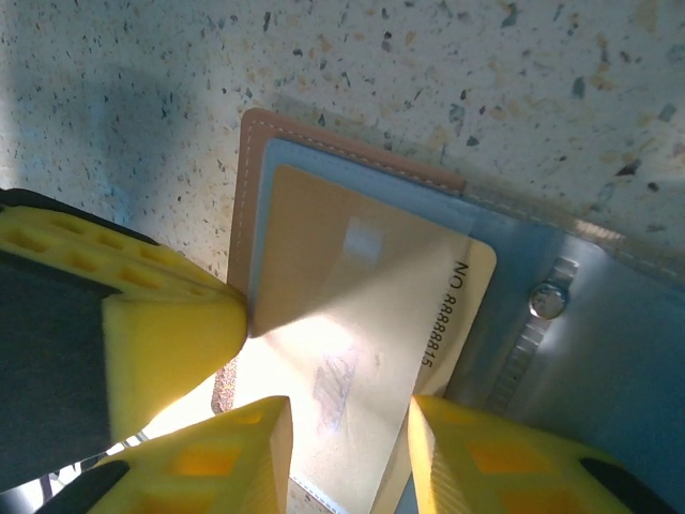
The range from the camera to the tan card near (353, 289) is 99 mm.
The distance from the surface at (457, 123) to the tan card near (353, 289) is 43 mm.
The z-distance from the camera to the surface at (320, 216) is 103 mm.
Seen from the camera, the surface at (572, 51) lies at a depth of 67 mm.
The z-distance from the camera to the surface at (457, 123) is 81 mm.
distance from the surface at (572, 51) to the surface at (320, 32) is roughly 53 mm
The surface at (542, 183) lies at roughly 74 mm from the camera.
